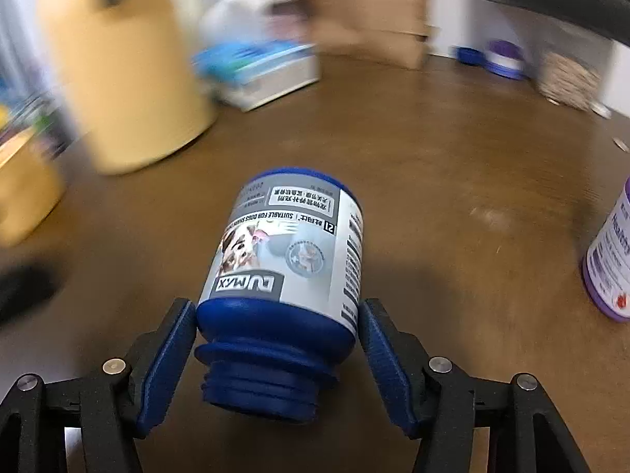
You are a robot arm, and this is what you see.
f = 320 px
Q: If a ripple spread out evenly in all directions from the camera, which object would it pass second, the yellow mug or the blue jar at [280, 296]?
A: the yellow mug
Q: For a vector drawn from the yellow mug to the blue jar in image coordinates, does its horizontal component point left or right?
A: right
Q: If every pixel's x is replaced by the image width minus x, which side of the blue jar does the yellow mug land on, left or right?
A: right
Q: A caption banner slides in from one edge of the photo. From which edge, top or bottom, must it come to cover the yellow mug before the blue jar?
A: top
